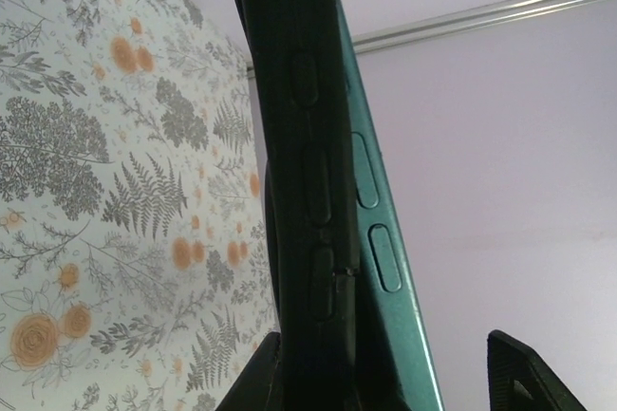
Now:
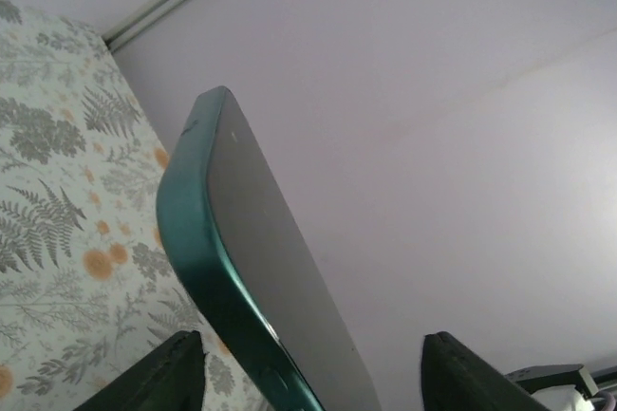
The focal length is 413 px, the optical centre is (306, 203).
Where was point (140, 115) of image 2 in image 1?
[251, 139]
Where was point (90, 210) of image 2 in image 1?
[192, 202]
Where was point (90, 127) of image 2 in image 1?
[215, 132]
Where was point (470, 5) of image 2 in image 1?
[585, 156]
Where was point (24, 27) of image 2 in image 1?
[201, 32]
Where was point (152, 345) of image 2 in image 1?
[194, 351]
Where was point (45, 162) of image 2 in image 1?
[176, 146]
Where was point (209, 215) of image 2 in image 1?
moved
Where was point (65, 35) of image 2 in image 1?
[224, 51]
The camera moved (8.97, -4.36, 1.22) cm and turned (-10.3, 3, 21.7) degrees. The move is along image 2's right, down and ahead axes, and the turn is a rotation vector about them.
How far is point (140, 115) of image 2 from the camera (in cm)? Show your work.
Match in image 1: (251, 139)
Lens distortion: small
Without the rotation = (251, 139) rotated by (10.3, -3, -21.7) degrees = (191, 92)
Shift in x = 191 - 140 = 51 px
Pixels from centre = 191 - 306 = -115 px
Depth = (focal length * move right - pixels from centre * move ahead) / shift = (413 * 8.97 - (-115) * 1.22) / 51 = (3704.61 - (-140.3)) / 51 = 3844.91 / 51 = 75.4 cm
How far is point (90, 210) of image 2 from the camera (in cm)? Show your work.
Match in image 1: (192, 202)
Lens distortion: small
Without the rotation = (192, 202) rotated by (10.3, -3, -21.7) degrees = (162, 176)
Shift in x = 162 - 90 = 72 px
Pixels from centre = 162 - 306 = -144 px
Depth = (focal length * move right - pixels from centre * move ahead) / shift = (413 * 8.97 - (-144) * 1.22) / 72 = (3704.61 - (-175.68)) / 72 = 3880.29 / 72 = 53.9 cm
